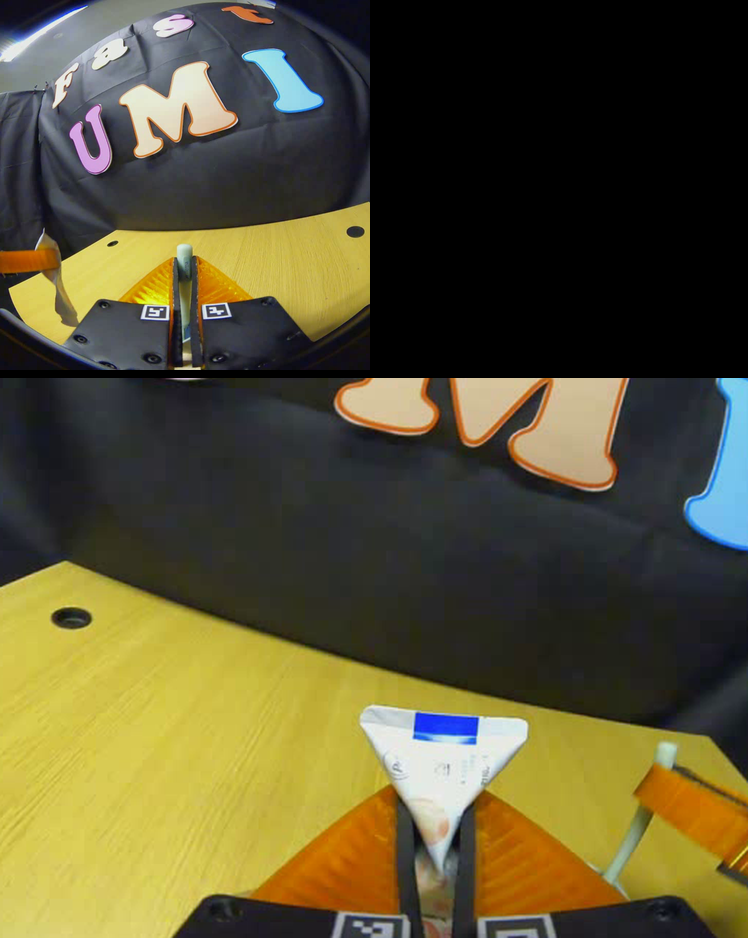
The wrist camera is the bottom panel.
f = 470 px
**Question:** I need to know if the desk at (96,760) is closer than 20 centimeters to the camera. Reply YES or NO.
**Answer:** NO.

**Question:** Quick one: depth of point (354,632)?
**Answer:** 59.2 centimeters.

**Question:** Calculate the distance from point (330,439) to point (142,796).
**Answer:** 44.0 centimeters.

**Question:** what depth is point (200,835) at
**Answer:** 32.0 centimeters.

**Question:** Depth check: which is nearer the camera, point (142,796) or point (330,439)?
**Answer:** Point (142,796).

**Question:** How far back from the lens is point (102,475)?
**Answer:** 49.7 centimeters.

